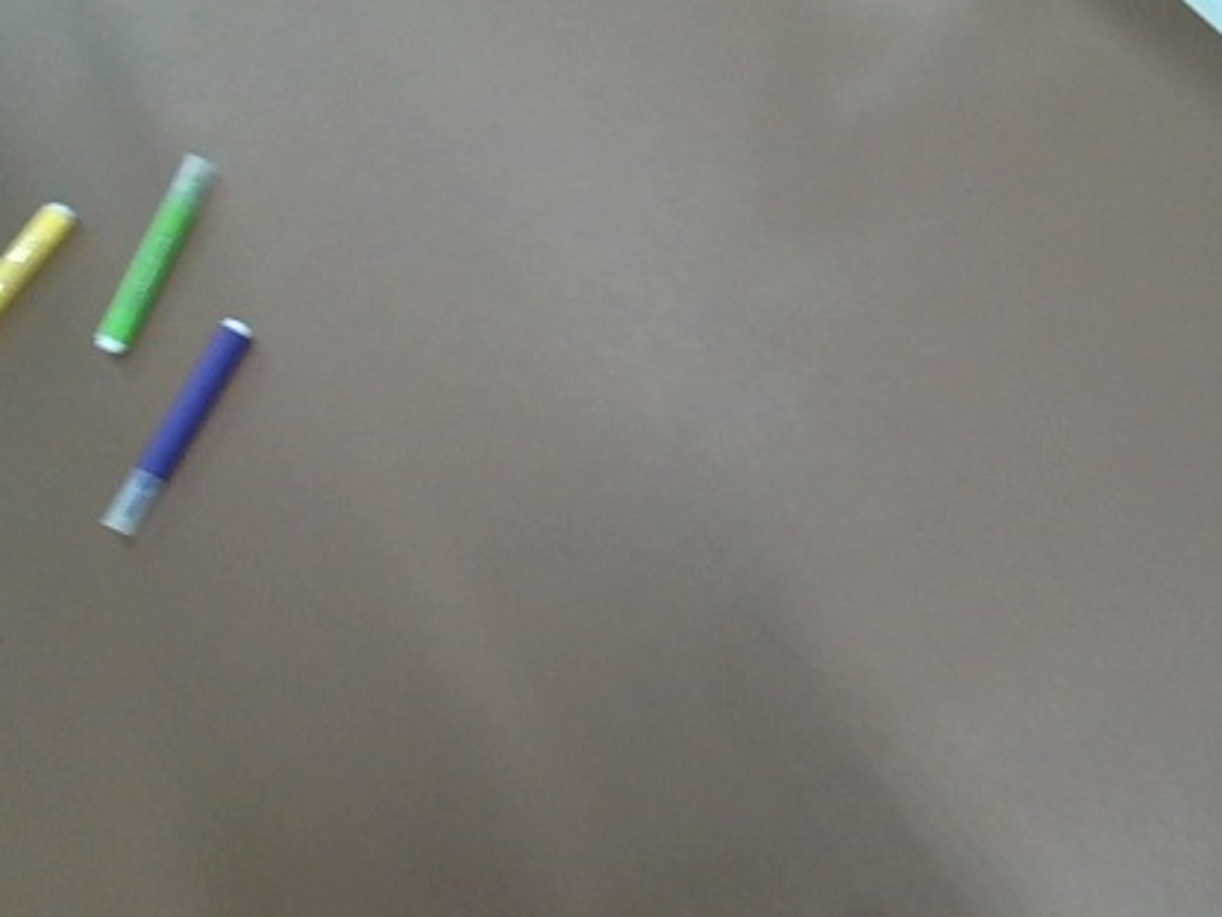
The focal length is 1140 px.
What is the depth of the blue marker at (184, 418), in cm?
61.5
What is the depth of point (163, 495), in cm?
61.4
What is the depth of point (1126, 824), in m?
0.421
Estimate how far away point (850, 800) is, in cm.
45.3
